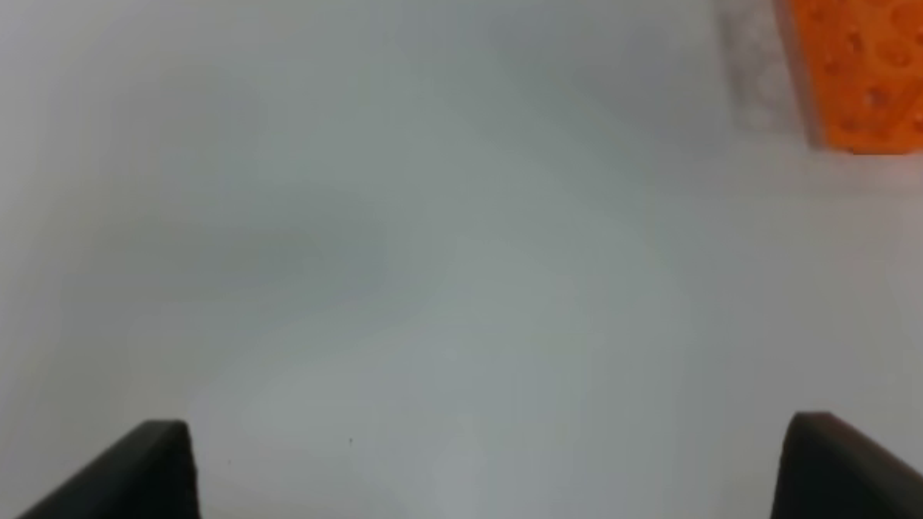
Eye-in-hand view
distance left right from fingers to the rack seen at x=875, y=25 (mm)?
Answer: Right: 181 millimeters.
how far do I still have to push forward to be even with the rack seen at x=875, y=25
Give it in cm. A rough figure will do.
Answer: 33 centimeters.
